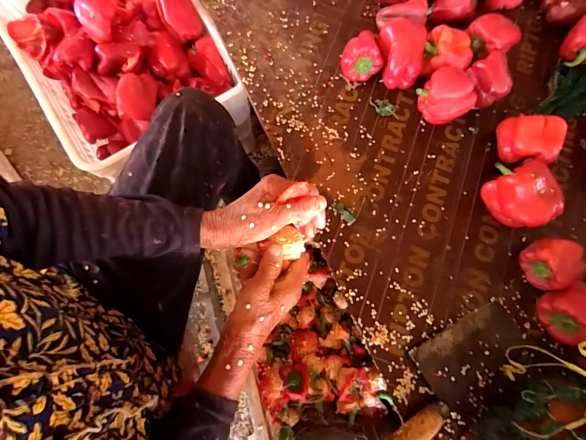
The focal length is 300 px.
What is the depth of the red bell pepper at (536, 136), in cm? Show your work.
Edges: (495, 134), (566, 134)
Actual size ≈ 11.3 cm
Size in the image = 566 − 495 = 71 px
Distance from the camera = focal length × actual size / size in the image = 300 × 11.3 / 71 = 47.7 cm
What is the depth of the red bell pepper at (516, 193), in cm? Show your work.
Edges: (491, 215), (556, 178)
Actual size ≈ 11.0 cm
Size in the image = √((556 − 491)² + (215 − 178)²) = 75 px
Distance from the camera = focal length × actual size / size in the image = 300 × 11.0 / 75 = 44.0 cm
